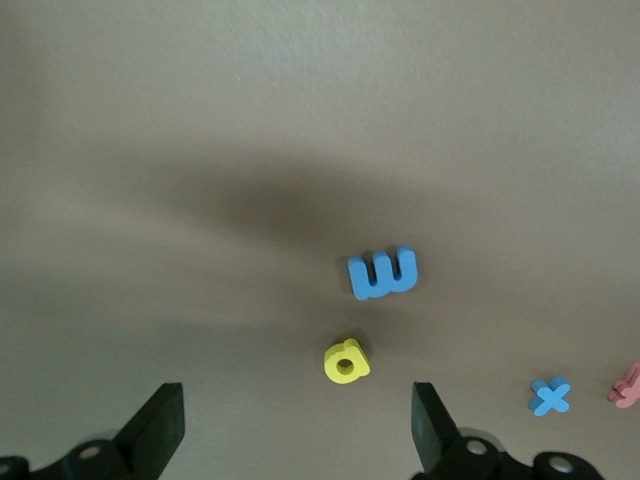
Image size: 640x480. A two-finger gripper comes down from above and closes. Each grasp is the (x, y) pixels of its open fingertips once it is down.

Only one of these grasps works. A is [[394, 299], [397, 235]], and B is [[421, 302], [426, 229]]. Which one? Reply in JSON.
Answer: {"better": "A", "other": "slips"}

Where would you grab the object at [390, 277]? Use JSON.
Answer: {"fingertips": [[382, 233], [383, 306]]}

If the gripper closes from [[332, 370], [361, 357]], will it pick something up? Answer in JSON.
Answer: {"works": false, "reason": "too_narrow"}

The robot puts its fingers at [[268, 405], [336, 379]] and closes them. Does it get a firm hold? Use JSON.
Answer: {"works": false, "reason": "finger_hits_object"}

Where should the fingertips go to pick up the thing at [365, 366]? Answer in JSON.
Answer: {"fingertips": [[311, 377], [380, 343]]}

